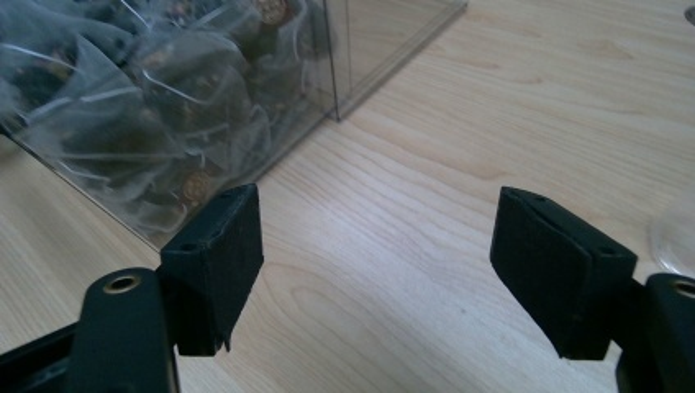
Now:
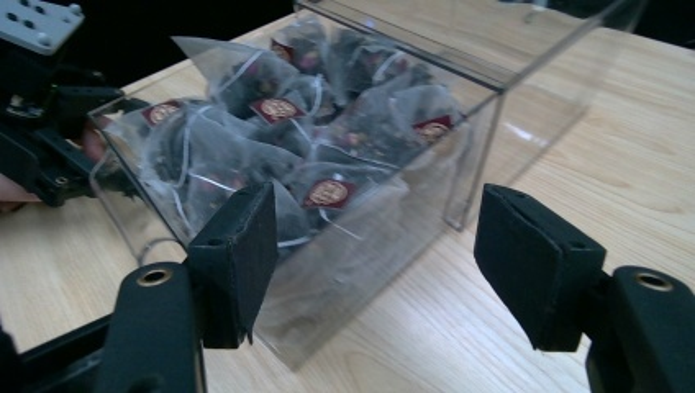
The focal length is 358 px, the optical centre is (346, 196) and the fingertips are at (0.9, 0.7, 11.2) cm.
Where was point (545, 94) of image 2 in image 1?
out of view
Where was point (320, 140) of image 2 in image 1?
[153, 16]
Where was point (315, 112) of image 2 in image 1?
out of view
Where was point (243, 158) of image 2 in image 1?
[65, 36]
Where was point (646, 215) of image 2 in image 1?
[511, 88]
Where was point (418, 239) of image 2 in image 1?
[293, 130]
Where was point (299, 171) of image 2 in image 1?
[131, 47]
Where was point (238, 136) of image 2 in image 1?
[56, 14]
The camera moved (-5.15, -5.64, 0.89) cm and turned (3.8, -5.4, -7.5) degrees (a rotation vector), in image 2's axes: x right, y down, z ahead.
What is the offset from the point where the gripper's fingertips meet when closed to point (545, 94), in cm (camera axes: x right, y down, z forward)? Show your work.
Same point in image 1: out of view, so can't triangulate
Depth ≈ 19.7 cm
Right of the camera = (x − centre x) × depth ÷ focal length = (545 − 346) × 19.7 ÷ 358 = 11.0 cm
Down from the camera = (y − centre y) × depth ÷ focal length = (94 − 196) × 19.7 ÷ 358 = -5.6 cm
From the fingertips = (right, down, depth) − fingertips = (11.0, -5.6, 19.7) − (0.9, 0.7, 11.2) = (10.1, -6.3, 8.5) cm
Would the fingertips close on that exact spot? no
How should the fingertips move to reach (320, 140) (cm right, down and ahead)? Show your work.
Same point in image 1: (153, 16)
Lens distortion: small
With the camera's turn undone = (153, 16) rotated by (-3.8, 5.4, 7.5) degrees = (221, 32)
Parallax in y = 32 − 140 = -108 px
Pixels from centre = 32 − 196 = -164 px
Depth = (focal length × move down − pixels from centre × move ahead) ÷ parallax = (358 × (-5.64) − (-164) × 0.89) ÷ (-108) = (-2019.12 − (-145.96)) ÷ (-108) = -1873.16 ÷ (-108) = 17.3 cm
Right of the camera = (x − centre x) × depth ÷ focal length = (320 − 346) × 17.3 ÷ 358 = -1.3 cm
Down from the camera = (y − centre y) × depth ÷ focal length = (140 − 196) × 17.3 ÷ 358 = -2.7 cm
From the fingertips = (right, down, depth) − fingertips = (-1.3, -2.7, 17.3) − (0.9, 0.7, 11.2) = (-2.2, -3.4, 6.1) cm
Would the fingertips close on that exact spot? no
